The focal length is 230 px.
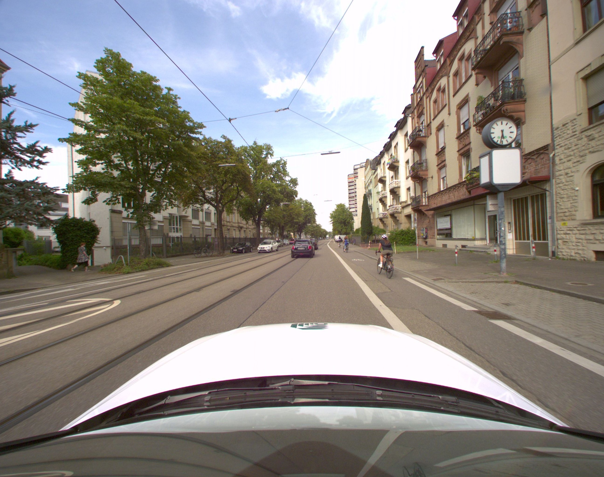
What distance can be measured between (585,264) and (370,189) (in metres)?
48.1

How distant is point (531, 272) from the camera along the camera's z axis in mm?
7312

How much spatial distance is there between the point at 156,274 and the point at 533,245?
17575 mm

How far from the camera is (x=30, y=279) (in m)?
10.8

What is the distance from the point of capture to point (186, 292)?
6.58 metres

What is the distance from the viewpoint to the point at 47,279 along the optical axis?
10969 millimetres

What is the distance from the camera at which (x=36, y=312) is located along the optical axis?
5054 mm

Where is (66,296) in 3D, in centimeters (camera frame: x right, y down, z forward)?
(-718, 176, 676)

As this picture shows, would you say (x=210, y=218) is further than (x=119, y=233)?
Yes

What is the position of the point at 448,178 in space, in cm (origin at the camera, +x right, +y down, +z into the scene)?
(1192, -485, 1898)

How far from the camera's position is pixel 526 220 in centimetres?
1178

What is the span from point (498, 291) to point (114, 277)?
15.9m

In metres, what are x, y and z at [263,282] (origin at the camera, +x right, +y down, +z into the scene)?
(-1.45, 1.52, 7.67)

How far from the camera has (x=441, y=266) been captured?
10234 mm

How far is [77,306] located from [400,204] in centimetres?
3191

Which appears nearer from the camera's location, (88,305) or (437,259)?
(88,305)

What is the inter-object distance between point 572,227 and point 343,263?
32.0ft

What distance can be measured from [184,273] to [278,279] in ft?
17.5

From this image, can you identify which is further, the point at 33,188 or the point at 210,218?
the point at 210,218

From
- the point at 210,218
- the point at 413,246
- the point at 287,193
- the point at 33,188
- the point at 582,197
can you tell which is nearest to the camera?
the point at 582,197

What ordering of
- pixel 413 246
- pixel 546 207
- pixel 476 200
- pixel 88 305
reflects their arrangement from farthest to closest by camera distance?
1. pixel 413 246
2. pixel 476 200
3. pixel 546 207
4. pixel 88 305

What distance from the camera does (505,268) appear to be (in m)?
7.49

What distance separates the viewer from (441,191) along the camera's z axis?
20.0m
